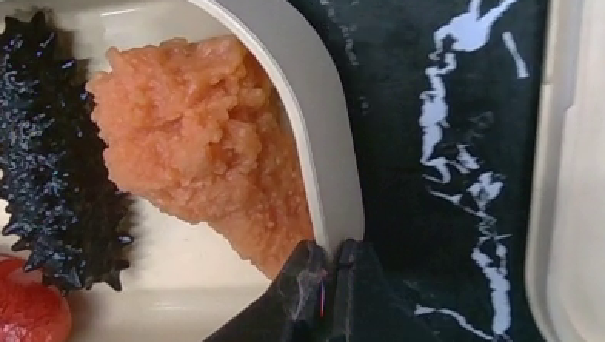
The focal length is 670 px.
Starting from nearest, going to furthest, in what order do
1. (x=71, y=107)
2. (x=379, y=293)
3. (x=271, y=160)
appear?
1. (x=379, y=293)
2. (x=271, y=160)
3. (x=71, y=107)

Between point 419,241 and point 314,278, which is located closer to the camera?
point 314,278

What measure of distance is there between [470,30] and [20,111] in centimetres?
11.0

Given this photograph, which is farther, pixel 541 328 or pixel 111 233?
pixel 111 233

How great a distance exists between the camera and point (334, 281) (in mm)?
127

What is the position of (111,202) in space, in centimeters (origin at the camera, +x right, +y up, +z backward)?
(-5.1, -0.9, -18.6)

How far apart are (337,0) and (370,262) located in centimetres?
6.8

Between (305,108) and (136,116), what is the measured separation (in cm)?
3.7

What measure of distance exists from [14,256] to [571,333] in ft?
0.52

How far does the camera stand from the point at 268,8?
145mm

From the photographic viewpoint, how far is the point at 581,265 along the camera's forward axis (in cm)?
15.3

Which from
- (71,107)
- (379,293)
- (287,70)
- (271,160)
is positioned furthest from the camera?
(71,107)

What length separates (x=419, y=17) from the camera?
0.16m

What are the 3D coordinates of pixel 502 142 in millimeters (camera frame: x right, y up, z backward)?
(49, 7, -160)

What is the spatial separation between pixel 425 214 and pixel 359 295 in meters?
0.07

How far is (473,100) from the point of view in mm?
159

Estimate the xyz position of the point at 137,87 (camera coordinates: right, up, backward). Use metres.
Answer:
(-0.034, 0.017, -0.143)

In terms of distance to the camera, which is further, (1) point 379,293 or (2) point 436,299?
(2) point 436,299

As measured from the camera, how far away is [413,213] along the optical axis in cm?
17.3

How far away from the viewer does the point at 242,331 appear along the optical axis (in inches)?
3.63

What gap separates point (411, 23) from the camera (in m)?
0.16

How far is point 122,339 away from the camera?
7.73 inches

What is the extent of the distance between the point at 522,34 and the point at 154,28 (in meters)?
0.09
